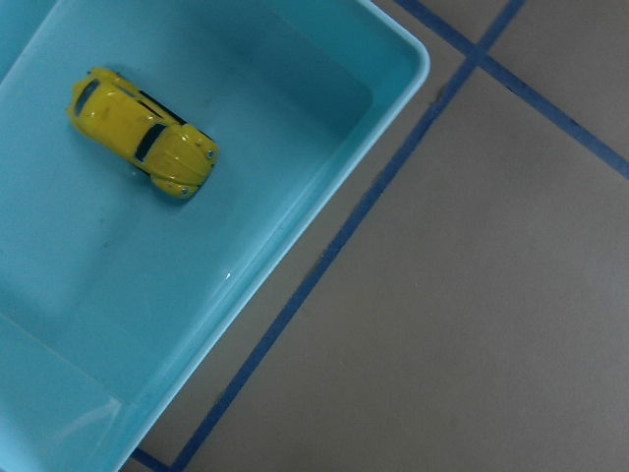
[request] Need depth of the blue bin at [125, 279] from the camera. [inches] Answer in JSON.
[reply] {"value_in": 14}
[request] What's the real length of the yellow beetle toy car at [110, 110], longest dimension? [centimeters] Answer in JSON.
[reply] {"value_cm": 11}
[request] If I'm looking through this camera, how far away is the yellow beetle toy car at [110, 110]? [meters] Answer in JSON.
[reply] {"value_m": 0.29}
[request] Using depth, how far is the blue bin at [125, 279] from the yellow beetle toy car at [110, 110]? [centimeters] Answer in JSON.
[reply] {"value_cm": 13}
